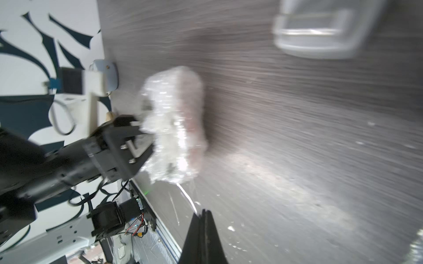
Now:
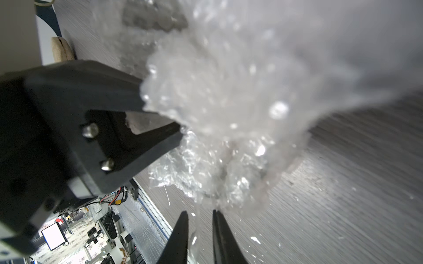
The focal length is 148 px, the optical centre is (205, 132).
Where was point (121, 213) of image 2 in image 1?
[141, 258]
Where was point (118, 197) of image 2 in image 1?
[139, 230]
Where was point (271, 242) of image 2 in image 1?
[238, 225]
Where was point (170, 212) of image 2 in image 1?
[180, 233]
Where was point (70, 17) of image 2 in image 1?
[119, 99]
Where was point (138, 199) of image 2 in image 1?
[156, 230]
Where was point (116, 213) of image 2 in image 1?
[137, 260]
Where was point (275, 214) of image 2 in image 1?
[234, 199]
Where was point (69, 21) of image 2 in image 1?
[118, 101]
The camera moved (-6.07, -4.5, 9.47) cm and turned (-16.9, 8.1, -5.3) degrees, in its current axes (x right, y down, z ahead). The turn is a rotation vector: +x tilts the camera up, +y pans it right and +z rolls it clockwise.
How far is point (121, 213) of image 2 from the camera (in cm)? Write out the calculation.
Match in image 1: (141, 258)
Lens distortion: small, but non-square pixels can throw off triangulation
Estimated depth: about 66.3 cm
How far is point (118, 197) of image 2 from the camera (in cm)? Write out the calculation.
Match in image 1: (139, 230)
Lens distortion: small, but non-square pixels can throw off triangulation
Estimated depth: about 45.2 cm
